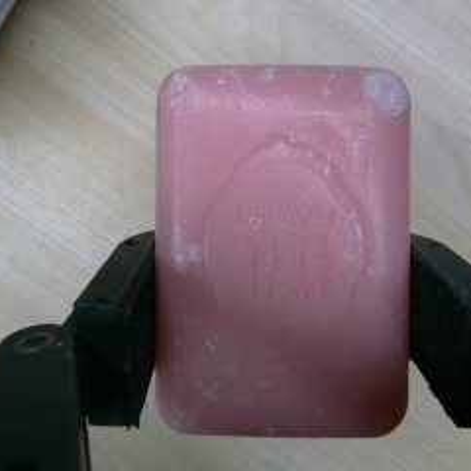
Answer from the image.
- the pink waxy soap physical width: 0.05 m
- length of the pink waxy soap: 0.07 m
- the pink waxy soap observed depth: 0.08 m
